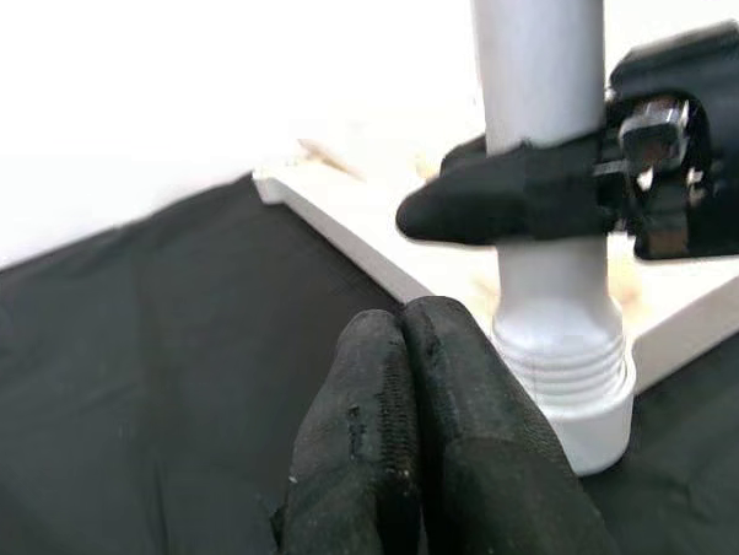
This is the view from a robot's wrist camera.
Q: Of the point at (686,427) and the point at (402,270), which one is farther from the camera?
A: Comparing the point at (686,427) and the point at (402,270), the more distant object is the point at (402,270).
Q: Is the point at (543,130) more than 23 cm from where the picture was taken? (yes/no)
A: no
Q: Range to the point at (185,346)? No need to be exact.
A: As far as I can tell, the point at (185,346) is 36 cm from the camera.
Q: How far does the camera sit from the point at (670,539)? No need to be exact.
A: In camera coordinates, the point at (670,539) has a depth of 17 cm.
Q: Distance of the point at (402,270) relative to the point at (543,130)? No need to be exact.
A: The straight-line distance between the point at (543,130) and the point at (402,270) is 20 cm.
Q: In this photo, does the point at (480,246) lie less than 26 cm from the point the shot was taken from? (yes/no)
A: yes
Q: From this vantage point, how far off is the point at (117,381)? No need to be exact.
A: The point at (117,381) lies at roughly 35 cm from the camera.
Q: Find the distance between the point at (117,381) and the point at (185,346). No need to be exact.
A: The straight-line distance between the point at (117,381) and the point at (185,346) is 5 cm.
